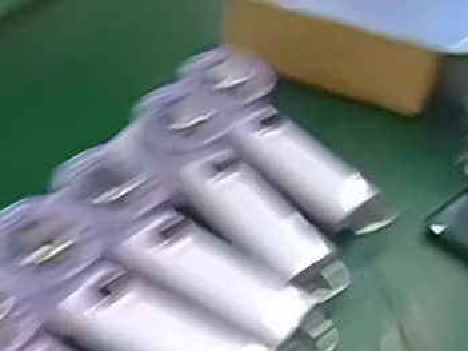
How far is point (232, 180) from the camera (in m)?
0.558
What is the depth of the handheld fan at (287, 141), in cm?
62.5
